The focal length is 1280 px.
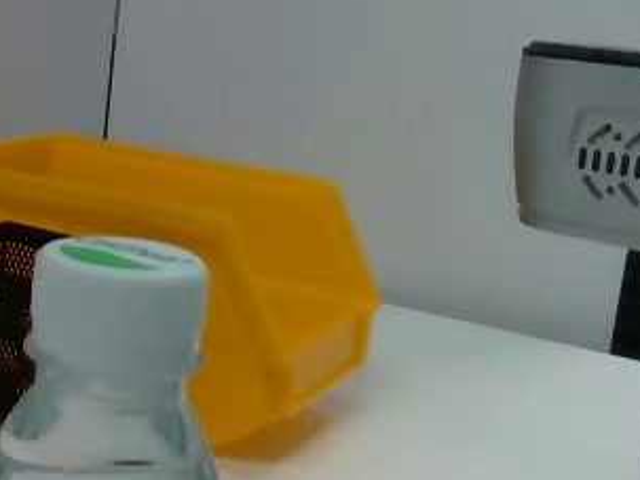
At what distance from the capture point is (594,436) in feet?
2.334

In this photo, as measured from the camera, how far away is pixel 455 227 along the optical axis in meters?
0.942

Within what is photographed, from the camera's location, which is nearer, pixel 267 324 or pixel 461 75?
pixel 267 324

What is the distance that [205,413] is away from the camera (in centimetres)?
59.8

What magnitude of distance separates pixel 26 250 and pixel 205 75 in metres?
0.432

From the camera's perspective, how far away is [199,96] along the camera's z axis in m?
0.967

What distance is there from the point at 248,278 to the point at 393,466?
128mm

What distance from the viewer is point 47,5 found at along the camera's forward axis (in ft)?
2.841

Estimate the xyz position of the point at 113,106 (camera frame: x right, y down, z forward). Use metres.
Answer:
(-0.160, -0.103, 0.983)

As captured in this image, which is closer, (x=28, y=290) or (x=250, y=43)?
(x=28, y=290)

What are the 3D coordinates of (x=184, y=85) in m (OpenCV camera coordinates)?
(-0.102, -0.117, 0.968)

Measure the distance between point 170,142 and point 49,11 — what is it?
15.3 centimetres

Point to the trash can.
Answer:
(208, 244)

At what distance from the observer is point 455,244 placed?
3.099 ft

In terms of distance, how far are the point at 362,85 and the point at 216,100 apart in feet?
0.368

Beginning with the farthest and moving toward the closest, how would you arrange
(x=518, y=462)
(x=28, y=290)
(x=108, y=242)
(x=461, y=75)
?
(x=461, y=75)
(x=518, y=462)
(x=28, y=290)
(x=108, y=242)

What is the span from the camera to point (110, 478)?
0.222m

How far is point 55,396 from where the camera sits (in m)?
0.223
